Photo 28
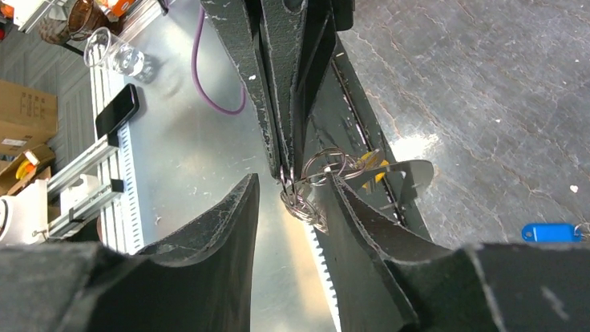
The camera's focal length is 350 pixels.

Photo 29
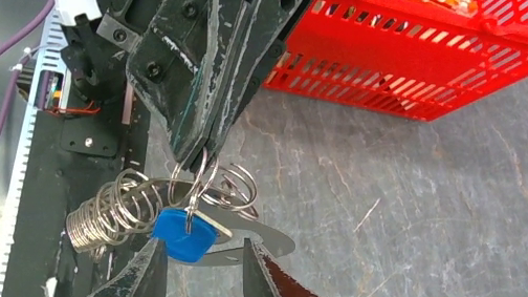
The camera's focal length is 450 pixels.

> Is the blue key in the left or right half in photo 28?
right
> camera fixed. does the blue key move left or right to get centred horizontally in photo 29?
right
